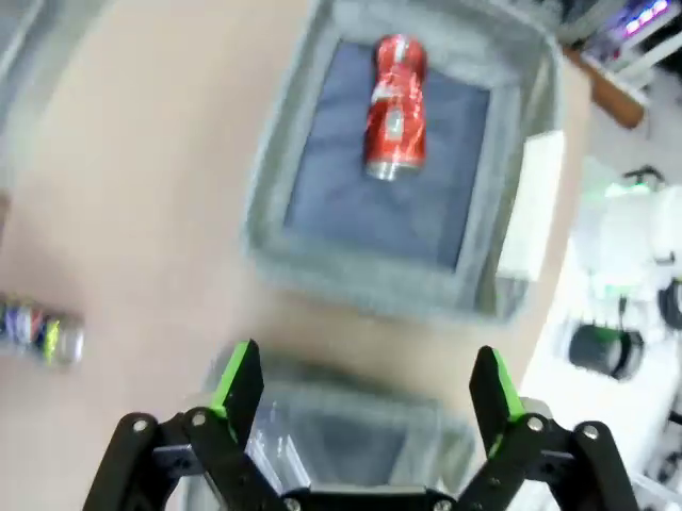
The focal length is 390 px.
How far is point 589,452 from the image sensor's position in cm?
7.6

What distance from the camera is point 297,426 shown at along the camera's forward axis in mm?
335

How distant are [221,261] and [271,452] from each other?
0.188 m

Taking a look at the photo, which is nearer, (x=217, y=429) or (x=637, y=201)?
(x=217, y=429)

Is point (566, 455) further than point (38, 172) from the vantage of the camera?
No

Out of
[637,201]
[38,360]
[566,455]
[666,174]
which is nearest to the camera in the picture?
[566,455]

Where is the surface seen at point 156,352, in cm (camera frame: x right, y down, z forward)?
(-17.5, 8.7, 33.0)

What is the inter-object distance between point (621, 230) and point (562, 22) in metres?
1.274

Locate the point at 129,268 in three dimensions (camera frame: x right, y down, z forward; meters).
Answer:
(-0.201, 0.007, 0.330)

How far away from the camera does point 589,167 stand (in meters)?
0.511

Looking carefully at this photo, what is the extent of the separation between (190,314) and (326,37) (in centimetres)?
28.9

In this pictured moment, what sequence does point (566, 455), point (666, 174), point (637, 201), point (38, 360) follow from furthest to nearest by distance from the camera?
point (666, 174) > point (637, 201) > point (38, 360) > point (566, 455)

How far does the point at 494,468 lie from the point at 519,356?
1.070ft

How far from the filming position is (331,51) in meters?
0.334

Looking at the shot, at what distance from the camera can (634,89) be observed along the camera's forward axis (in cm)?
129.2

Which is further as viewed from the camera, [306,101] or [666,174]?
[666,174]

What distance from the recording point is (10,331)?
0.273 meters

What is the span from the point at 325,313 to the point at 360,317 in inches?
1.27

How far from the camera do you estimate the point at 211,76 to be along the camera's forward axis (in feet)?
1.127

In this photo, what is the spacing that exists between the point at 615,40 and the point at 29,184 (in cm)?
188.2

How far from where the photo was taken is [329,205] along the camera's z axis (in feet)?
1.113

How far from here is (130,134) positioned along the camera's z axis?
1.097ft

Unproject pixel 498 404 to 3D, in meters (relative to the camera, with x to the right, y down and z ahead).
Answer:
(0.049, 0.045, 0.108)
